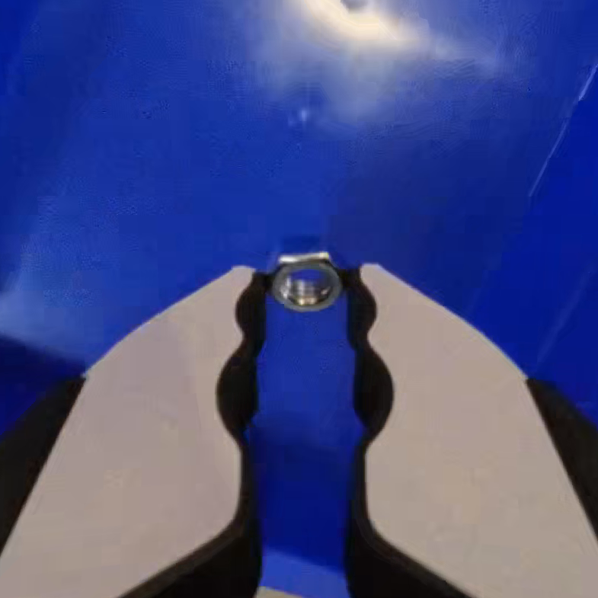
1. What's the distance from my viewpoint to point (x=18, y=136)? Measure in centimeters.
20.8 cm.
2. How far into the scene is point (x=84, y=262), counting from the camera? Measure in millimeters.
221 mm.
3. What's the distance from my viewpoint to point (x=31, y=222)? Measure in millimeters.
216 mm.
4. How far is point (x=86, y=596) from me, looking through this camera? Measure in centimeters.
6.3 cm.
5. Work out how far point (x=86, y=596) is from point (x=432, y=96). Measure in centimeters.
20.2 cm.
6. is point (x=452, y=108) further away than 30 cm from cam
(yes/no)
No.
